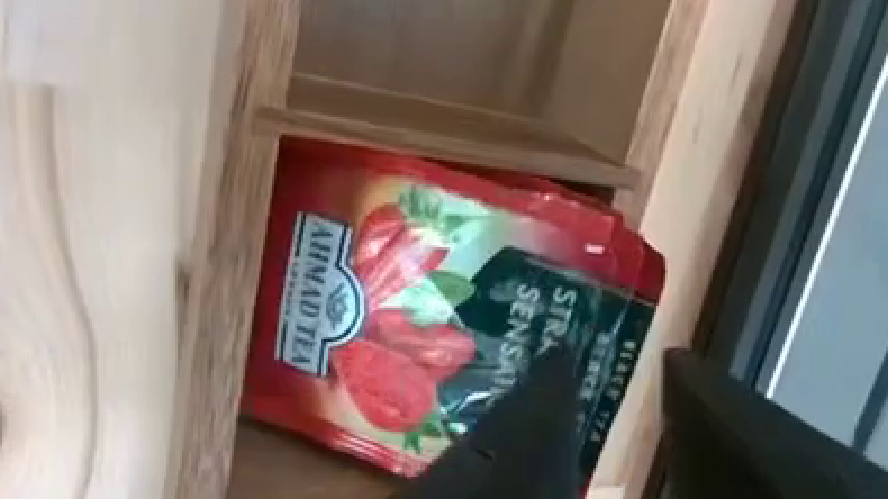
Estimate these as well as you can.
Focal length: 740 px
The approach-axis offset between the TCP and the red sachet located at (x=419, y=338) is 2.7 cm.
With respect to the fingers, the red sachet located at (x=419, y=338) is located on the left.
